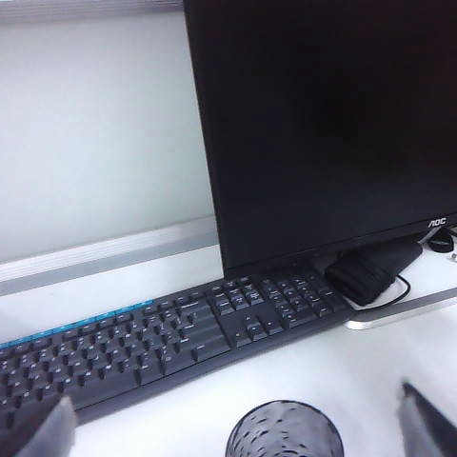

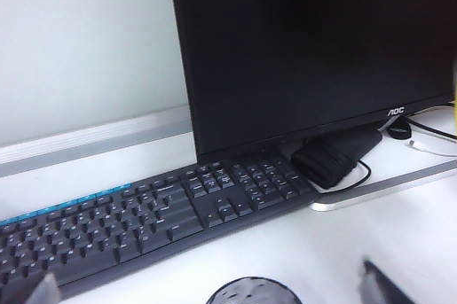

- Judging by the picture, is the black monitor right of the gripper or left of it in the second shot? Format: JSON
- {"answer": "right"}
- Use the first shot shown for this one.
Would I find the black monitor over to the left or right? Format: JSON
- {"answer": "right"}
